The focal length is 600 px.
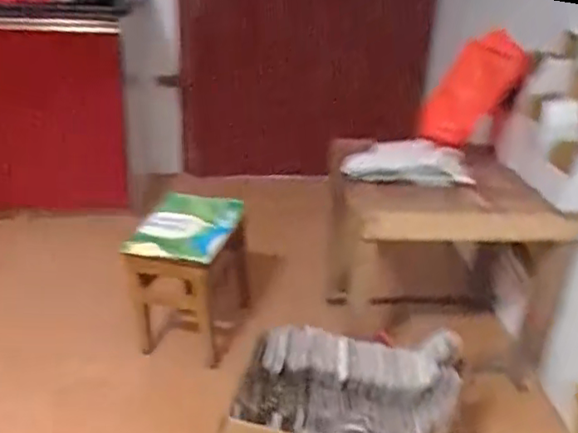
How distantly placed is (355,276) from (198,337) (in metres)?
0.501

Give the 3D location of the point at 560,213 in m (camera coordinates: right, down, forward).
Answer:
(0.608, -0.006, 1.350)

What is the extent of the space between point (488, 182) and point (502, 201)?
0.054 metres

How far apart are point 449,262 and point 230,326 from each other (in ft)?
2.201

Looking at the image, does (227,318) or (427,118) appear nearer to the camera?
(427,118)

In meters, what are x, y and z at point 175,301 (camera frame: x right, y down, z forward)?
(-0.294, 0.221, 1.565)

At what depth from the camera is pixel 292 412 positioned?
1225mm

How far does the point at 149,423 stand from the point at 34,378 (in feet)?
1.120

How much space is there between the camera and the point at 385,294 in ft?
6.102

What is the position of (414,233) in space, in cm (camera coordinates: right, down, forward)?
(30.8, 4.2, 148.1)

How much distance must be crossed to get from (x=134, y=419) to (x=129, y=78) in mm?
1217

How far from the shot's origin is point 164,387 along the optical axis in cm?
147.6

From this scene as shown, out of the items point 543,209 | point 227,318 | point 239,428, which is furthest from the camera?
point 227,318

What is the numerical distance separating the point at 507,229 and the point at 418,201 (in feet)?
0.709

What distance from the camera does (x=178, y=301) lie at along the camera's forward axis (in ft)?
5.129

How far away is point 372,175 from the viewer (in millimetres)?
1474

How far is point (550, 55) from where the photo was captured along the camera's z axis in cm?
145.3

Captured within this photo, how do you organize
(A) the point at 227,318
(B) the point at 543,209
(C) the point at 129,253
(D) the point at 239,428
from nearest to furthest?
(D) the point at 239,428 < (B) the point at 543,209 < (C) the point at 129,253 < (A) the point at 227,318

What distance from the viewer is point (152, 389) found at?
1.478m

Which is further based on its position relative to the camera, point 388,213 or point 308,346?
point 388,213

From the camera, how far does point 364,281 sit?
1853 millimetres

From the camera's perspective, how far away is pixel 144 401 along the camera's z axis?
1.458 m

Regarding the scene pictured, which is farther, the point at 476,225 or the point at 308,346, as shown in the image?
the point at 476,225
